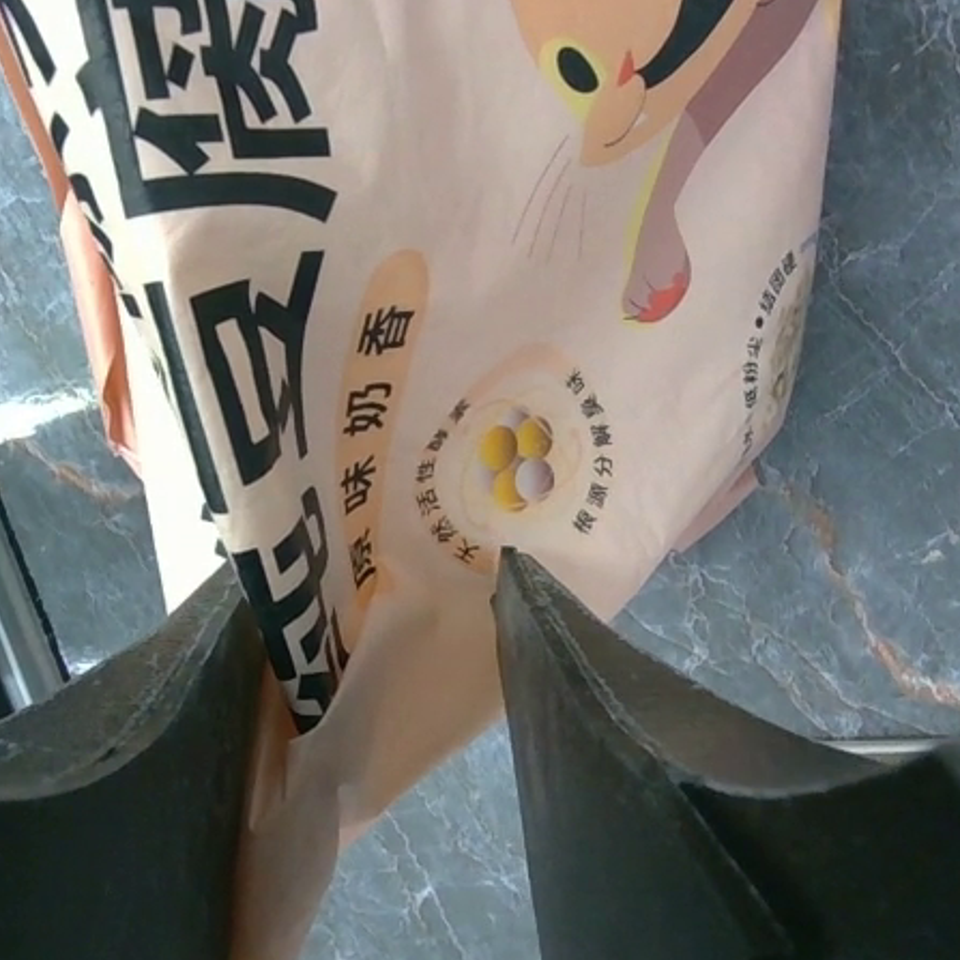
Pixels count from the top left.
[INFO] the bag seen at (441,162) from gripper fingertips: 6.5 cm
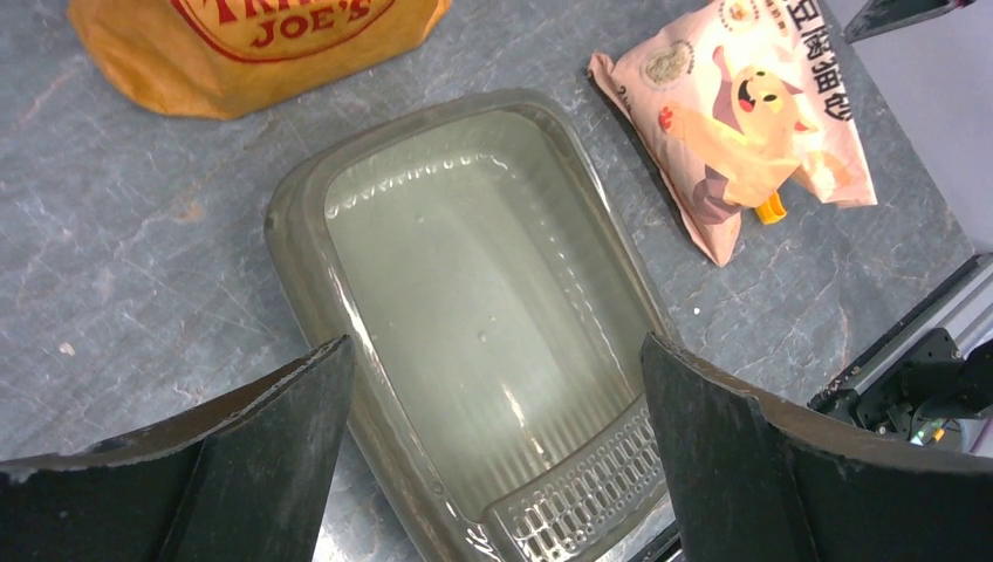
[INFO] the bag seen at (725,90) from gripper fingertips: 42.1 cm
